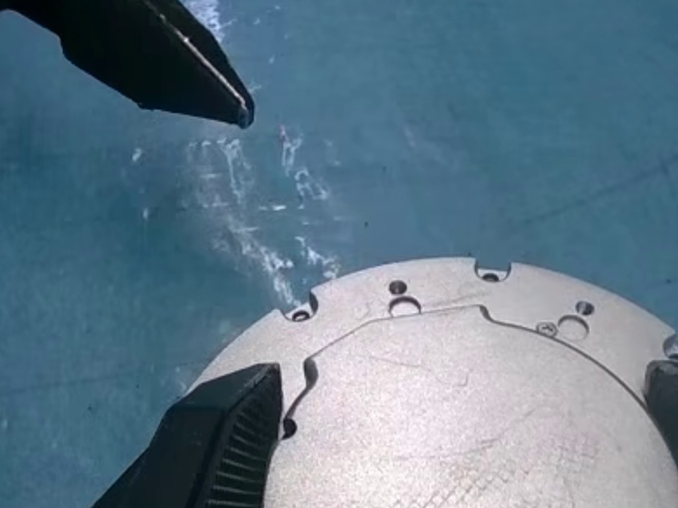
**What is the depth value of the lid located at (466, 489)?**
8.6 centimeters

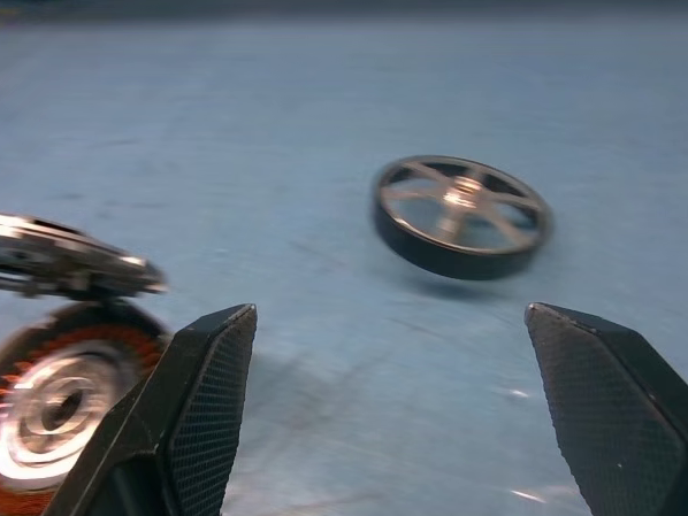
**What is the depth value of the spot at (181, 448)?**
6.4 centimeters

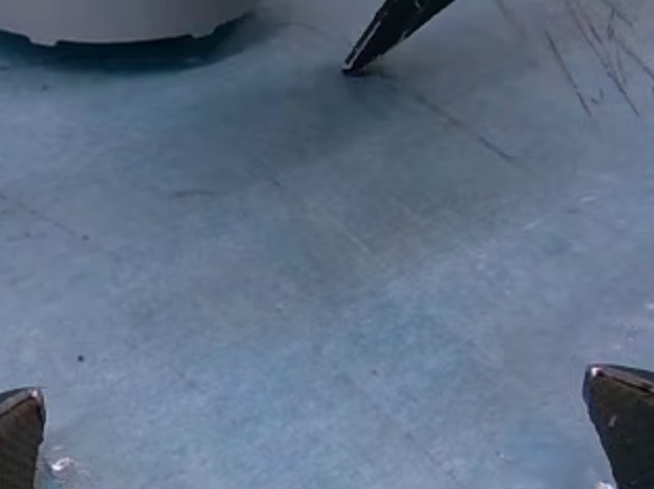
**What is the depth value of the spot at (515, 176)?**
17.3 centimeters

